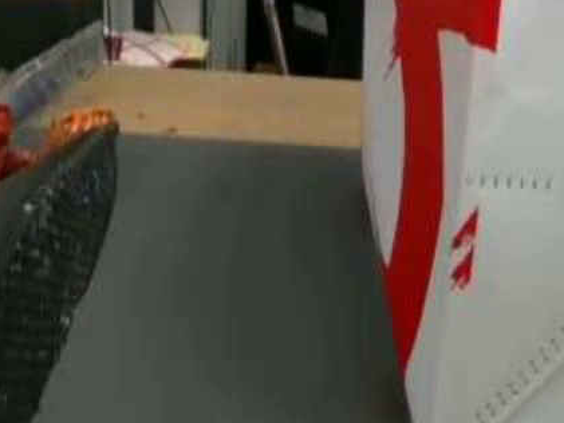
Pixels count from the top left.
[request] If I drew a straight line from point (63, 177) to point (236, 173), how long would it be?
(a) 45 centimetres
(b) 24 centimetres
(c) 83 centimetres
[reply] a
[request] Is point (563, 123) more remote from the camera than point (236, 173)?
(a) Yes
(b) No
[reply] b
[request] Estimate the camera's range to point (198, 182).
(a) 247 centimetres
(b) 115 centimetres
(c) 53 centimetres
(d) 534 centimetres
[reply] c
